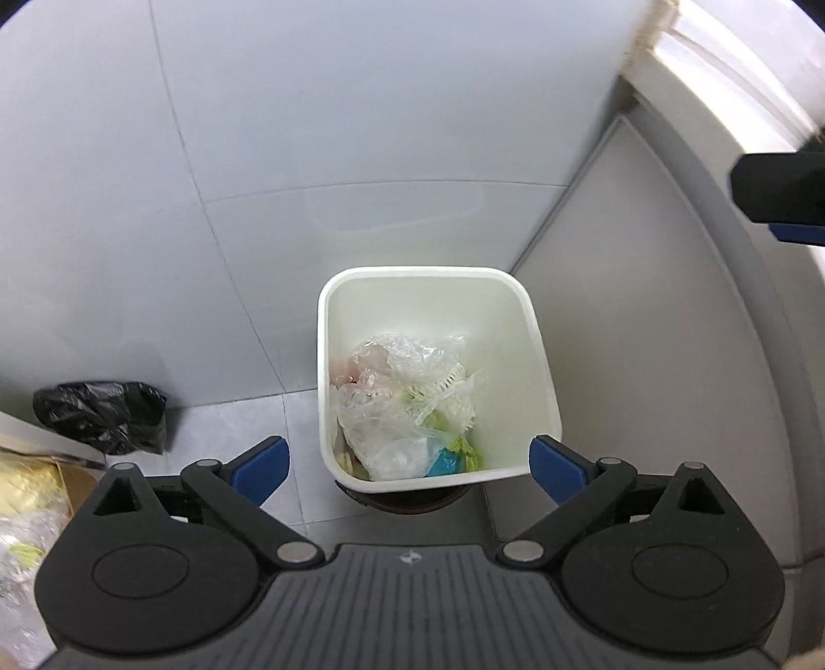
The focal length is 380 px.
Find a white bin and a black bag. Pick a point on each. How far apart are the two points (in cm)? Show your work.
White bin: pixel (479, 303), depth ≈ 42.3 cm
Black bag: pixel (116, 417), depth ≈ 55.9 cm
Difference across the image ≈ 66.8 cm
Depth difference = 55.9 - 42.3 = 13.6 cm
Total distance = √(difference across the image² + depth difference²) = √(66.8² + 13.6²) = 68.2 cm
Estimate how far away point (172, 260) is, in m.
0.314
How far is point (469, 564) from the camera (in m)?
0.056
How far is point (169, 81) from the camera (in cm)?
15.6
